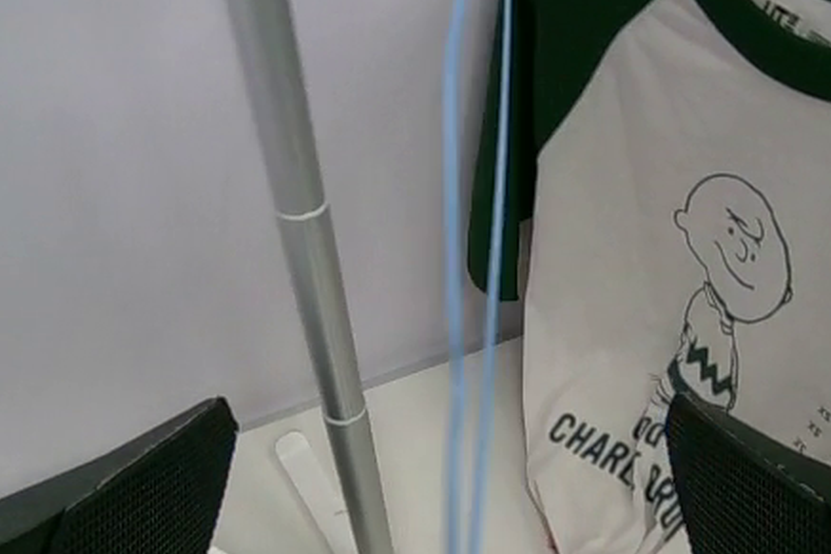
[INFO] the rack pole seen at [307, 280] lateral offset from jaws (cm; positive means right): -6
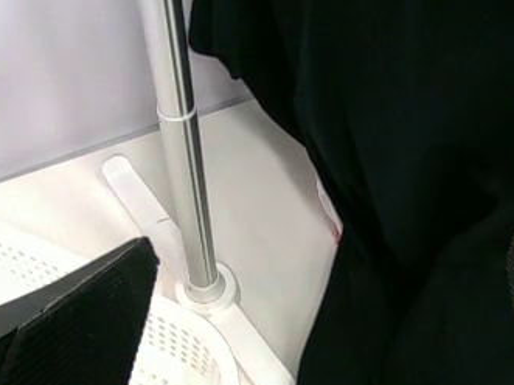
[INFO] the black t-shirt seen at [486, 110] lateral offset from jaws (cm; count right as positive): +8
